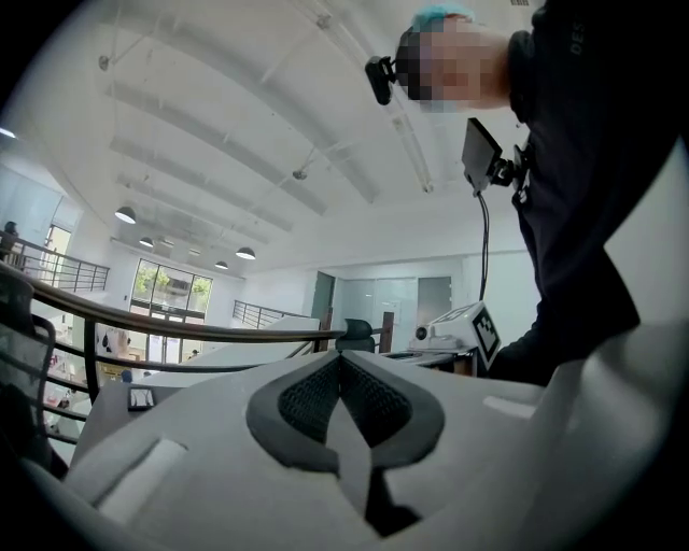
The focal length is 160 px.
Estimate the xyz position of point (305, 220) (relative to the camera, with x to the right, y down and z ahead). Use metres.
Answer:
(-1.026, -1.459, 4.213)

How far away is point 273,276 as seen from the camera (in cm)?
496.3

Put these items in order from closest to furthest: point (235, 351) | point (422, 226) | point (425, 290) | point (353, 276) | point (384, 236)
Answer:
point (235, 351) → point (422, 226) → point (384, 236) → point (425, 290) → point (353, 276)

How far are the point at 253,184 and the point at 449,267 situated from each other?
16.140ft

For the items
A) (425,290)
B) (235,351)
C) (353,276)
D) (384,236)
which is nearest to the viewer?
(235,351)

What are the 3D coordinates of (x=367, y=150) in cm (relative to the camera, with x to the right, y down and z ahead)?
(38.0, -192.8, 215.6)

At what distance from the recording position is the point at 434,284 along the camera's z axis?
3.895 metres

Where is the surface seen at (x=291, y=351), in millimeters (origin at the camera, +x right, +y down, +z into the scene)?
(-968, 1449, 2789)

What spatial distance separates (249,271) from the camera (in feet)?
18.310

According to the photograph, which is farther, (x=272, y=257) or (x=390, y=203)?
(x=272, y=257)

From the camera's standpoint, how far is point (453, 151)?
1.718 metres

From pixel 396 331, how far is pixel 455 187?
3545mm

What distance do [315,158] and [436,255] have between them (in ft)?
7.714

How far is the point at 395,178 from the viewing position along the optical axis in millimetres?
2609

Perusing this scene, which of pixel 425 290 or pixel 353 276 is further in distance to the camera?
pixel 353 276

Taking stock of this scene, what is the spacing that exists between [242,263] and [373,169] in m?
5.767

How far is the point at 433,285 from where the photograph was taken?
12.804ft

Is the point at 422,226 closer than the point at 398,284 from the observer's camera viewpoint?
Yes

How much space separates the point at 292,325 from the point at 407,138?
3369 millimetres

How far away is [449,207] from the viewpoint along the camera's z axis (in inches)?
93.07

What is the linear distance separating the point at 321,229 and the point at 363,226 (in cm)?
118.5

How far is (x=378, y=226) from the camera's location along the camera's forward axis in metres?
3.090

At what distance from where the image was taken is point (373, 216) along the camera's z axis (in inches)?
127.00
